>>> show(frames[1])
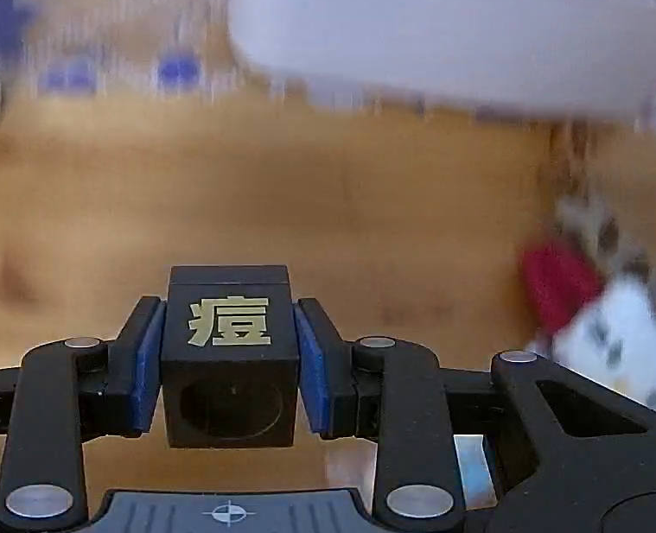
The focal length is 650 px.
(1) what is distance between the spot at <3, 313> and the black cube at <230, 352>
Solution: 0.214 metres
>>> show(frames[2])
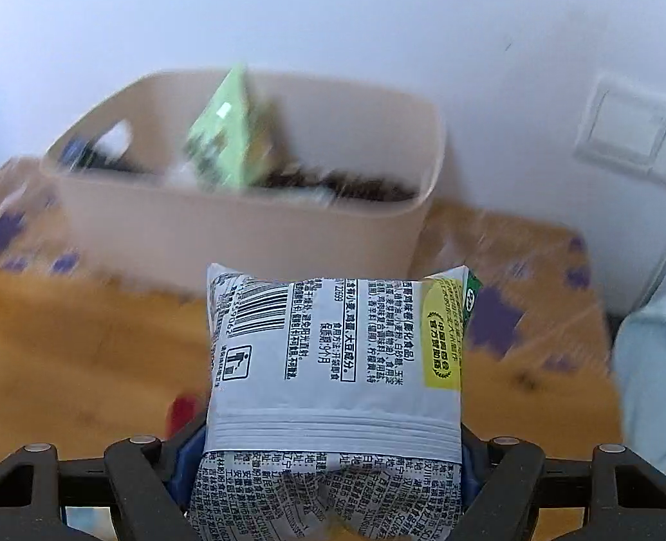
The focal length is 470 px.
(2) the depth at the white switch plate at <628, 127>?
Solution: 0.384 metres
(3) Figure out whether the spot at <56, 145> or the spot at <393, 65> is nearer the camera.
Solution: The spot at <56, 145>
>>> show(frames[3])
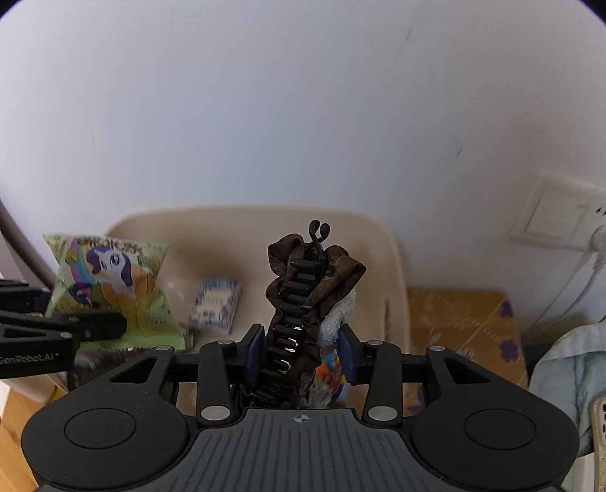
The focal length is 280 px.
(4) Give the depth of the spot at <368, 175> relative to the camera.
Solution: 0.232 metres
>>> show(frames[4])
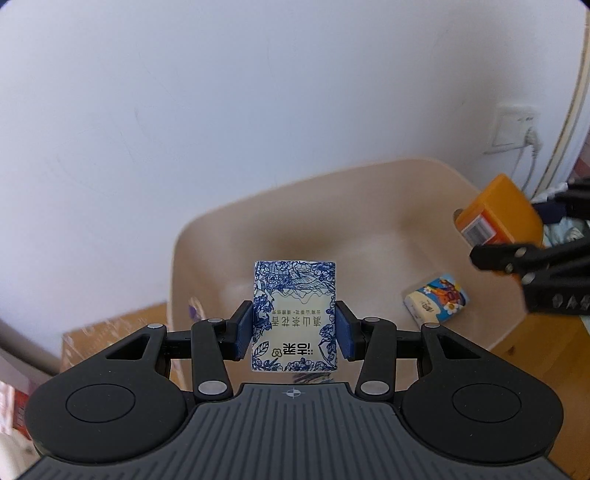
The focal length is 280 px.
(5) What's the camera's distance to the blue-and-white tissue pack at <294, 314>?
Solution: 0.132 metres
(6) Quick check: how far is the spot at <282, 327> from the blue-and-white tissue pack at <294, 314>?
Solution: 0.009 metres
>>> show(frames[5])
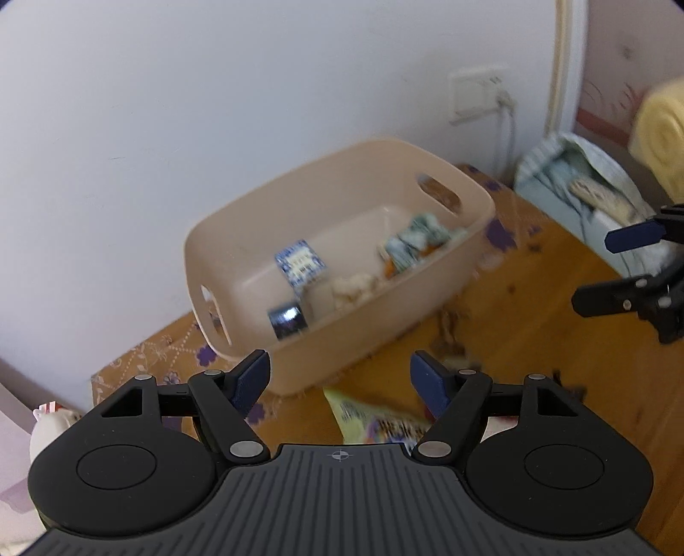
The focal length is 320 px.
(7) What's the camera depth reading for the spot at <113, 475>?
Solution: 0.042 metres
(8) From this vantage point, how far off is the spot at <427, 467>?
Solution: 0.055 metres
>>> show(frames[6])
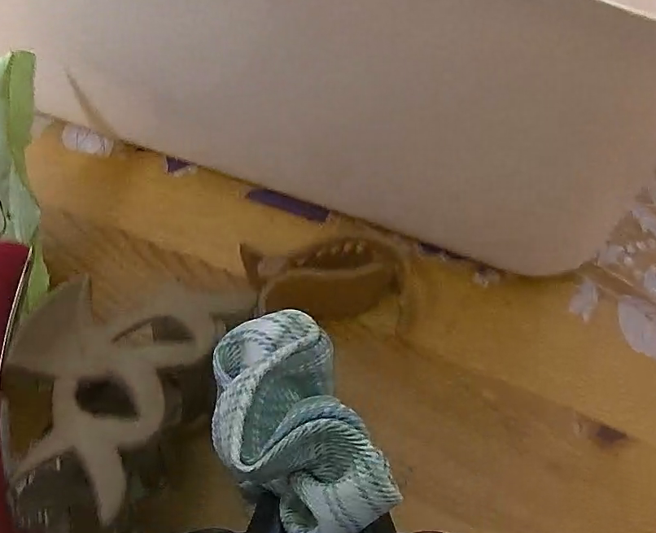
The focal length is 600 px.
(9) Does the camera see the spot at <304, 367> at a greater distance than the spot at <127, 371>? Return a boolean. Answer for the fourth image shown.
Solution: True
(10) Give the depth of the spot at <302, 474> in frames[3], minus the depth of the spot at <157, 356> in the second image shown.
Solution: -0.285 metres
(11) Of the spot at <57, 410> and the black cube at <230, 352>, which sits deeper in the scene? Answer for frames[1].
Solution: The black cube at <230, 352>
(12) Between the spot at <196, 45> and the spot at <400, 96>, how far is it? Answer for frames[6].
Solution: 0.063 metres
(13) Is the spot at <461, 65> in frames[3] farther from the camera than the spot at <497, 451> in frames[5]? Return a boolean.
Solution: True
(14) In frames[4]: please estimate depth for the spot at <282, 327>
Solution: 0.130 metres
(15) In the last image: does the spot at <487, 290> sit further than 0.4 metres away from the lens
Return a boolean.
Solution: False
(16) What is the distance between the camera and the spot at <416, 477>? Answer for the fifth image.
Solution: 0.053 metres
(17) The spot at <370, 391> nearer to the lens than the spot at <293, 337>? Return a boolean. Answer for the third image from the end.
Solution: True
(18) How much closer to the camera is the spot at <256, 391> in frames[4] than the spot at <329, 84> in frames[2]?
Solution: 0.364 metres
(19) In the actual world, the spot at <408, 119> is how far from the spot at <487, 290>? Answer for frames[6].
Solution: 0.068 metres
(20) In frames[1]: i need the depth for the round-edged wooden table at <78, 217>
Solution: 0.309 metres
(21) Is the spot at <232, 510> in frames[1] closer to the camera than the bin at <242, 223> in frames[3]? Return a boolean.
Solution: True
